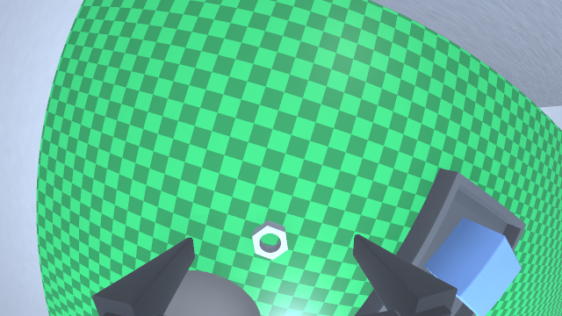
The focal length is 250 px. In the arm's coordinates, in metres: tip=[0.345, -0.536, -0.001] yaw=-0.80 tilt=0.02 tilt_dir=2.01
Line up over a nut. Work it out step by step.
Nut: pixel (266, 248)
Going straight down, the gripper lands at: (273, 240)
Error right in the image ≈ -0.005 m
Error up in the image ≈ -0.004 m
Image right, in the arm's axes = (cos(yaw), sin(yaw)) = (cos(-0.80), sin(-0.80)) = (0.697, -0.717)
Image up, in the arm's axes = (-sin(yaw), cos(yaw)) = (0.717, 0.697)
Move = error right × image right + error up × image up = -0.005 × (0.697, -0.717) + (-0.004) × (0.717, 0.697) = (-0.006, 0.001) m
New position = tip + move = (0.345, -0.536) + (-0.006, 0.001) = (0.339, -0.535) m
Distance to move = √((-0.006)² + 0.001²) = 0.006 m
Lined up before moving (within 0.02 m)? 0.006 < 0.02, so yes
